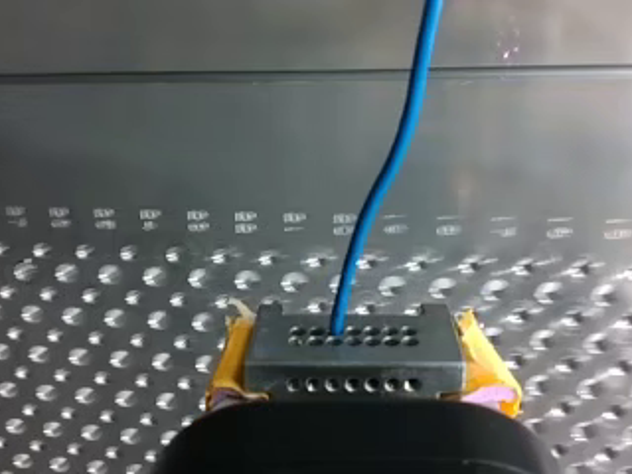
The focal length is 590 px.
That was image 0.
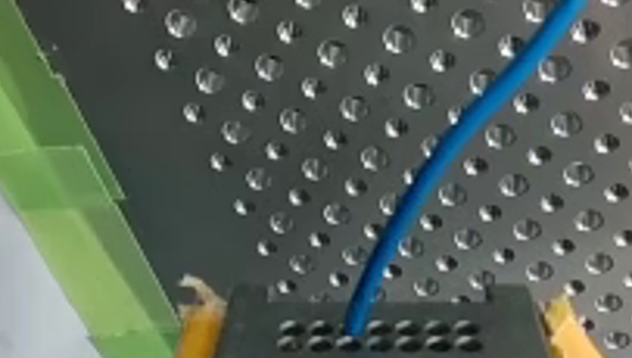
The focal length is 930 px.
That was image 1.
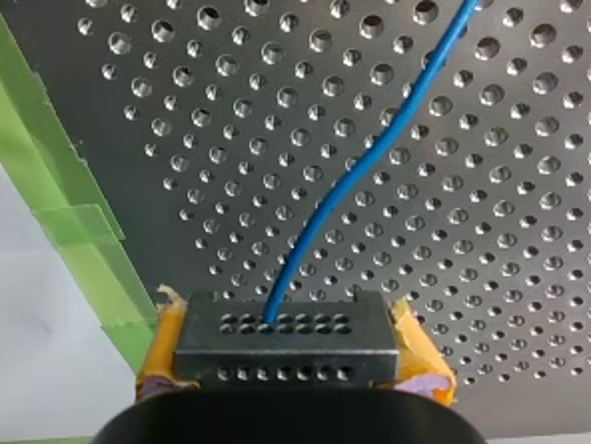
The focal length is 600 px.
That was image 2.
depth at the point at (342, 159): 27.6 centimeters
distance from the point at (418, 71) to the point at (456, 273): 11.7 centimeters
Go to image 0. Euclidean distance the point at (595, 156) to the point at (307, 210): 10.6 centimeters
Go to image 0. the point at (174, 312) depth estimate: 25.7 centimeters
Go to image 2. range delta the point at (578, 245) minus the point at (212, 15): 6.0 centimeters
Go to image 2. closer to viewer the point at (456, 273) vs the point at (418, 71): the point at (418, 71)
